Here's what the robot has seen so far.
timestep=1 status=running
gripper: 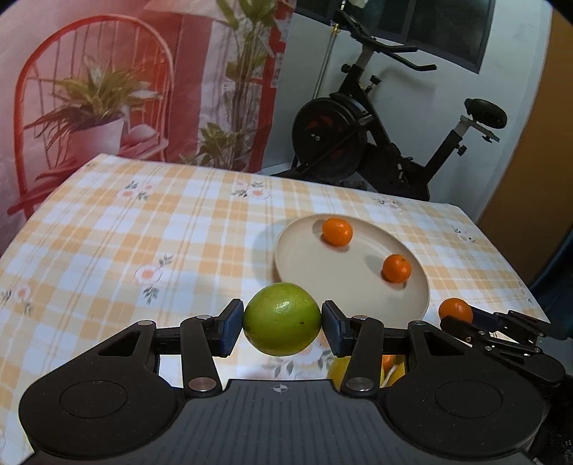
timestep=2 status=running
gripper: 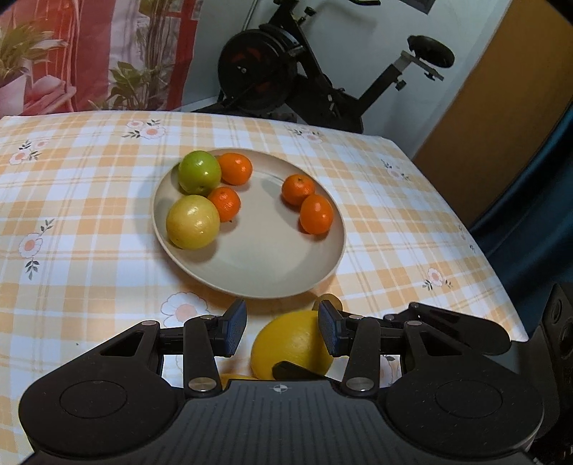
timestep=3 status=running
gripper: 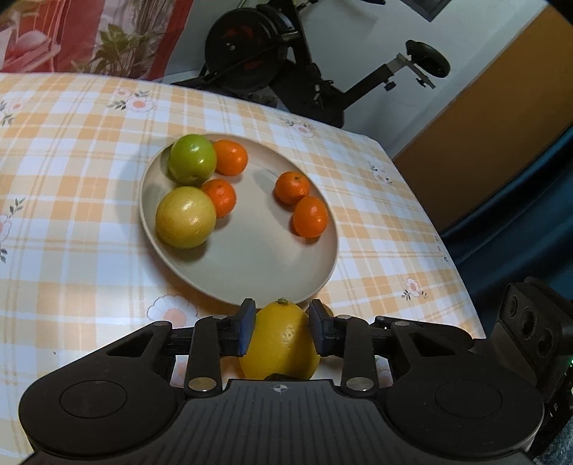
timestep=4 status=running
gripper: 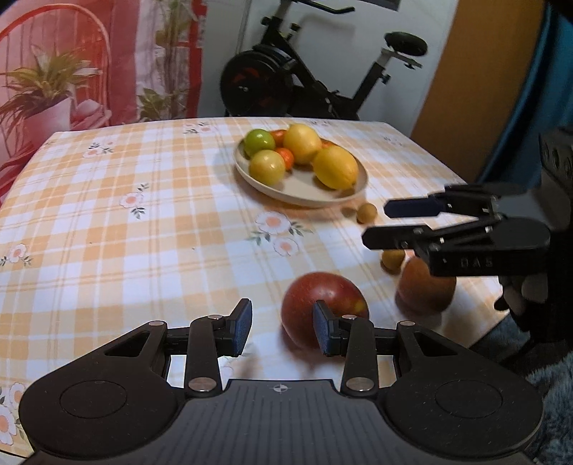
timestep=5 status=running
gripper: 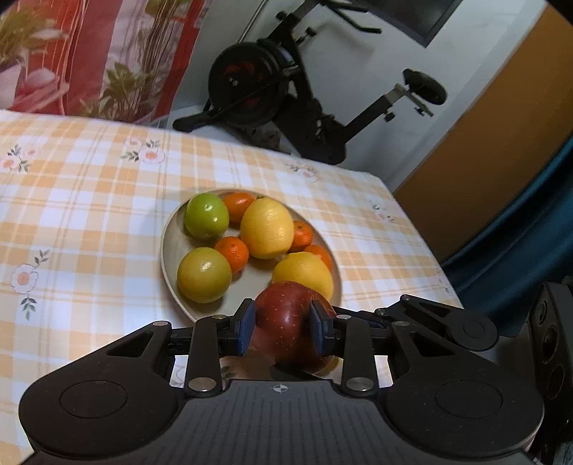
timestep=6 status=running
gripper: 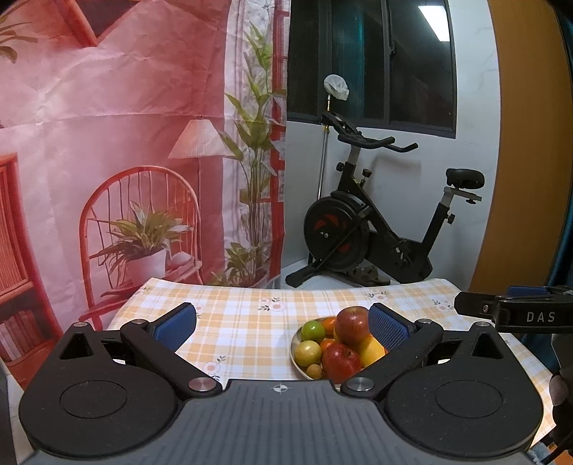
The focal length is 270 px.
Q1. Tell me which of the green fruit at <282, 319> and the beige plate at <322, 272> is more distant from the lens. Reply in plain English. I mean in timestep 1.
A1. Between the beige plate at <322, 272> and the green fruit at <282, 319>, the one that lies farther from the camera is the beige plate.

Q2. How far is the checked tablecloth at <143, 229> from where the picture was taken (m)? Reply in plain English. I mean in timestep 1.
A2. Looking through the camera, the checked tablecloth at <143, 229> is about 0.314 meters away.

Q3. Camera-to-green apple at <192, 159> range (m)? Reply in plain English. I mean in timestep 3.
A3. Judging by eye, the green apple at <192, 159> is 0.214 meters from the camera.

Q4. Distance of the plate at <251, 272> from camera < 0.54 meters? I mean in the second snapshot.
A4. Yes.

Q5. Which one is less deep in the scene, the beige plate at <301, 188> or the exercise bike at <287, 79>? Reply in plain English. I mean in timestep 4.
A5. Between the beige plate at <301, 188> and the exercise bike at <287, 79>, the lens is nearest to the beige plate.

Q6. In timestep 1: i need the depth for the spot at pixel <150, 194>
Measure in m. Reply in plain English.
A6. The spot at pixel <150, 194> lies at roughly 0.374 meters from the camera.

